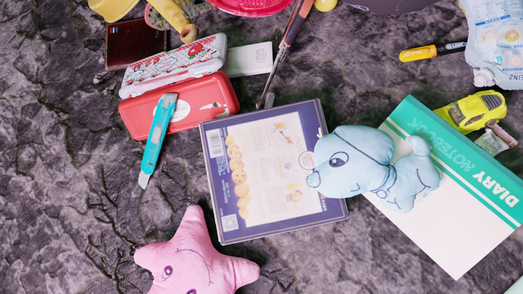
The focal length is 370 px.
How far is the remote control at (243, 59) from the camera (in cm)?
62.0
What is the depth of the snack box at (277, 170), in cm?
54.5
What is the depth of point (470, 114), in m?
0.490
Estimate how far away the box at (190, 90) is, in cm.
60.5
